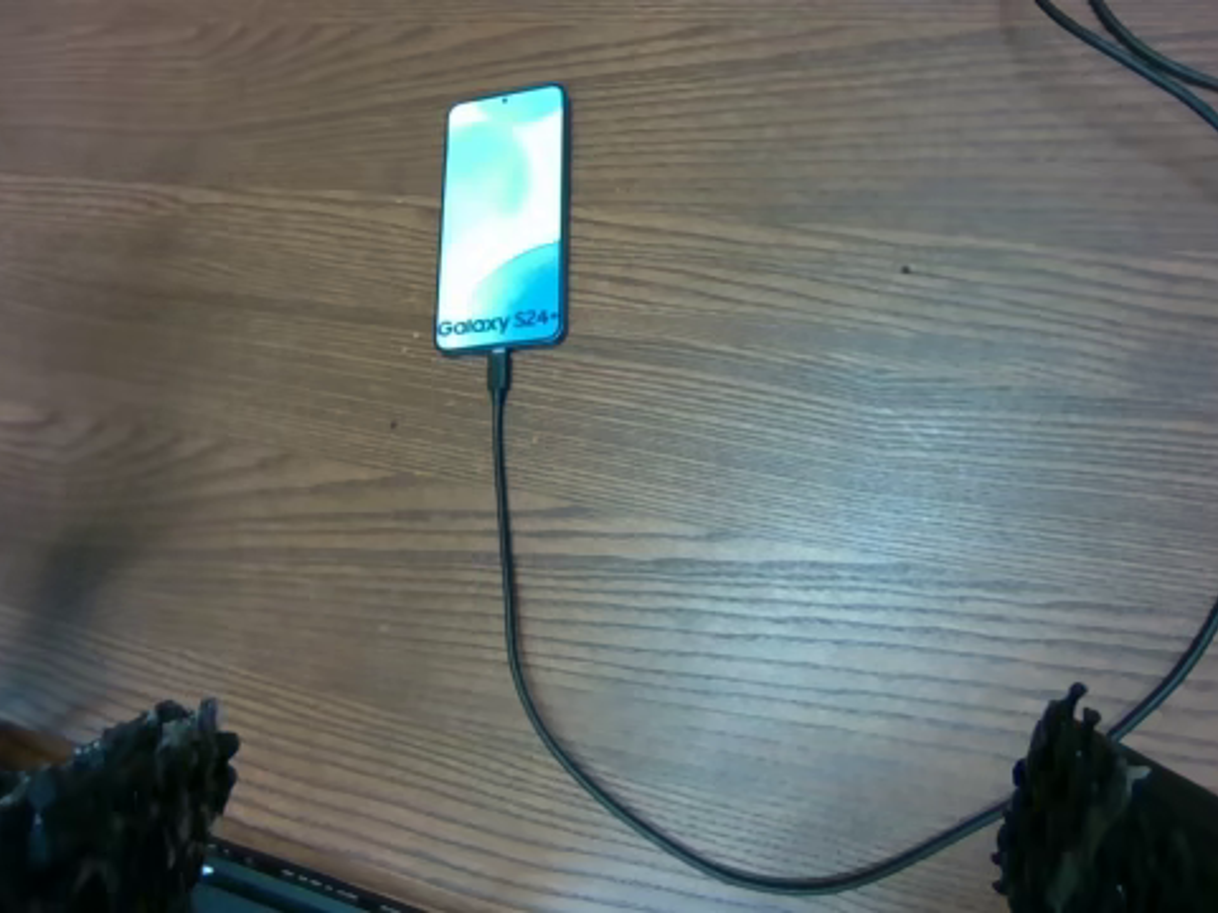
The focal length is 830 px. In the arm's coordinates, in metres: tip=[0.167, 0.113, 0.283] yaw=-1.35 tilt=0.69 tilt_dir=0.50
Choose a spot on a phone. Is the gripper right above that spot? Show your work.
Phone: pixel (501, 262)
Where the gripper would land: (777, 670)
Offset right in the image ≈ -0.142 m
Offset up in the image ≈ 0.216 m
Image right, in the arm's axes = (cos(yaw), sin(yaw)) = (cos(-1.35), sin(-1.35)) = (0.219, -0.976)
Image up, in the arm's axes = (-sin(yaw), cos(yaw)) = (0.976, 0.219)
Move = offset right × image right + offset up × image up = -0.142 × (0.219, -0.976) + 0.216 × (0.976, 0.219) = (0.180, 0.186) m
Goal = tip + move = (0.167, 0.113) + (0.180, 0.186) = (0.347, 0.299) m
Length of the move = √(0.180² + 0.186²) = 0.259 m
Lined up (within 0.02 m)? 0.259 ≥ 0.02, so no
